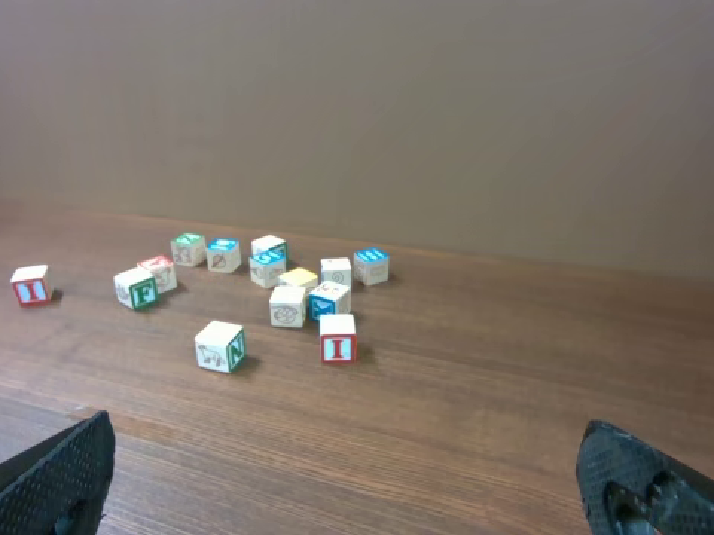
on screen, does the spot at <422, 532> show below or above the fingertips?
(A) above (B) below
B
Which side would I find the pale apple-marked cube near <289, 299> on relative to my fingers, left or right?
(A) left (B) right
A
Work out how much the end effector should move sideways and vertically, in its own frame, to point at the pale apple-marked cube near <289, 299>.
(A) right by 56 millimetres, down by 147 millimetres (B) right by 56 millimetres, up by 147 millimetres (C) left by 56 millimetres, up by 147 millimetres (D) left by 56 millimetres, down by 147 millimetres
D
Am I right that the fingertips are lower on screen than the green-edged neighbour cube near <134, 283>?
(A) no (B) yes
B
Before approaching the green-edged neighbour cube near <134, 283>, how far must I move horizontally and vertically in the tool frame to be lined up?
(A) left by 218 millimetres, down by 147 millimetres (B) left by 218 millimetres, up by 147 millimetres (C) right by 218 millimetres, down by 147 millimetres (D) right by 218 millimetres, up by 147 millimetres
A
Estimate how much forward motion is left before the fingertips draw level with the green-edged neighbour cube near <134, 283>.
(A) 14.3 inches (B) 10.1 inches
A
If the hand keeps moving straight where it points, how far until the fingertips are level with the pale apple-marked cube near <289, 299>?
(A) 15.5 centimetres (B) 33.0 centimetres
B
